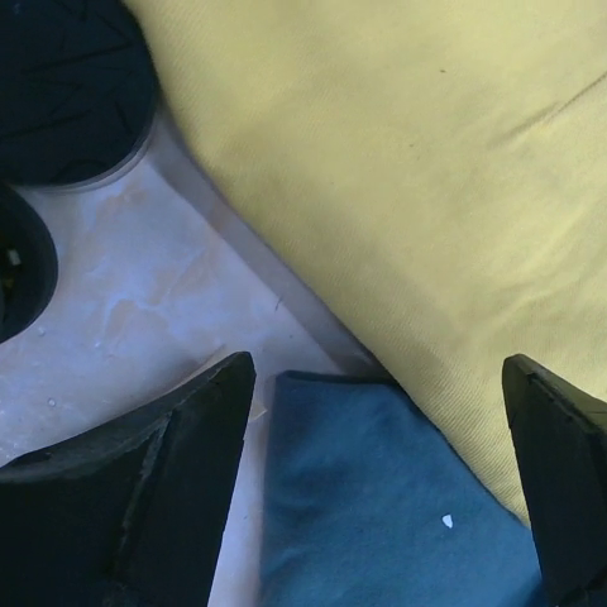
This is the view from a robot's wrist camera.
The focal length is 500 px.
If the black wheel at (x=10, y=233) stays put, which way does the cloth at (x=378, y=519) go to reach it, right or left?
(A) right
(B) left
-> (B) left
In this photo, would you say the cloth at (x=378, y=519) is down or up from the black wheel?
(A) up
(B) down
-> (B) down
